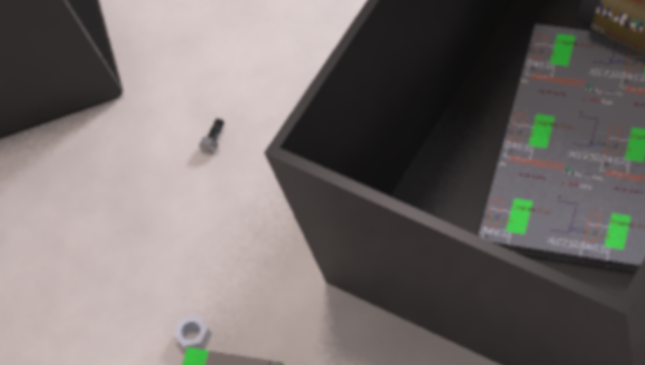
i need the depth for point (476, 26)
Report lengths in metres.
1.53
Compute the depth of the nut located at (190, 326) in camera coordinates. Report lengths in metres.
1.49
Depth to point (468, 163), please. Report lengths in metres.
1.52
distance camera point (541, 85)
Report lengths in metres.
1.52
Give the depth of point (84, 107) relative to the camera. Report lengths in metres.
1.63
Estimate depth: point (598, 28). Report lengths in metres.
1.49
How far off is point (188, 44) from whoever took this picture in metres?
1.64
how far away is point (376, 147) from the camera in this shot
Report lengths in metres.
1.45
